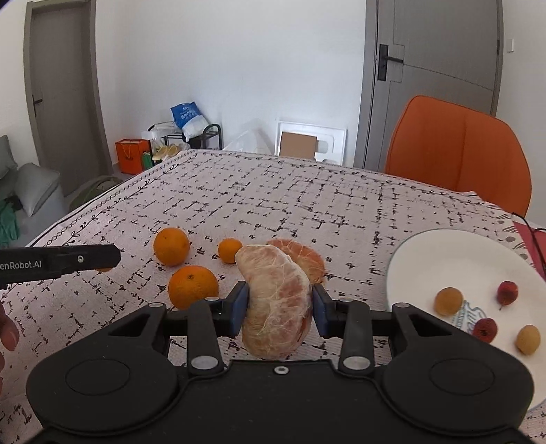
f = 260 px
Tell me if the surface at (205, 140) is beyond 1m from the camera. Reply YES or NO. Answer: YES
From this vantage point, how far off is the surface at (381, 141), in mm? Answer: That's 1468mm.
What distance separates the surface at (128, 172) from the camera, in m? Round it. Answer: Somewhere near 2.33m.
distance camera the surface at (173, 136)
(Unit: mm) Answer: Depth: 1845mm.
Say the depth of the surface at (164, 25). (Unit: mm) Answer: About 1529mm from the camera.
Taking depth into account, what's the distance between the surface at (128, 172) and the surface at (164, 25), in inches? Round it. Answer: About 58in, straight-line.
